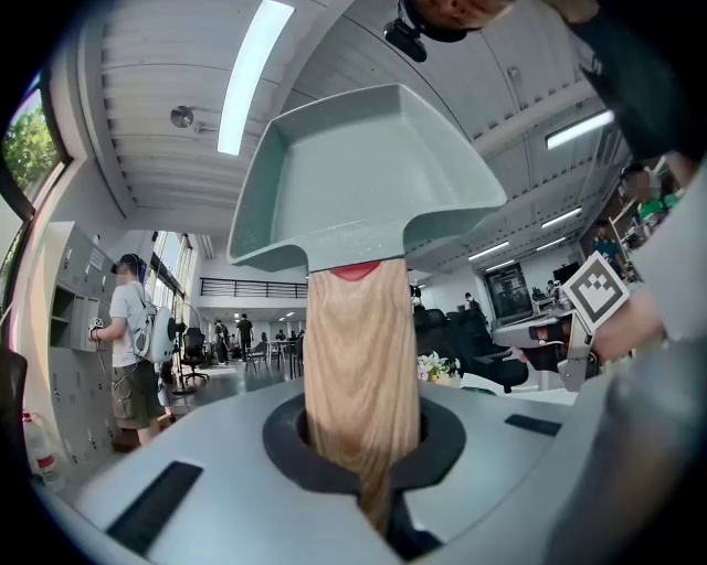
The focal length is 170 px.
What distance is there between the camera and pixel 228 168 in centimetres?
140.1

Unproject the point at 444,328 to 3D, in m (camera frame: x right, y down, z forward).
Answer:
(0.809, 0.403, 1.392)

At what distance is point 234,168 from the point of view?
143.4 centimetres

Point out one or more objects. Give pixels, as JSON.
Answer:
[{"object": "wooden handle", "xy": [360, 364]}, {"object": "pan", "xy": [365, 177]}]

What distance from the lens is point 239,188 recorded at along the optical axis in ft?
5.643

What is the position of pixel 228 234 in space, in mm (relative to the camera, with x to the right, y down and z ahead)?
(-1945, -762, 2122)

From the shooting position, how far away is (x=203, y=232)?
1.915m

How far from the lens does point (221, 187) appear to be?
5.281 feet

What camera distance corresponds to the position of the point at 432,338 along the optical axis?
1393 millimetres

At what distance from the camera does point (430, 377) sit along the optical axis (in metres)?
0.518

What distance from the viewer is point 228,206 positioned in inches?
77.07

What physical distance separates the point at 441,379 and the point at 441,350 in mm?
973

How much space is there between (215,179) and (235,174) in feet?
0.929
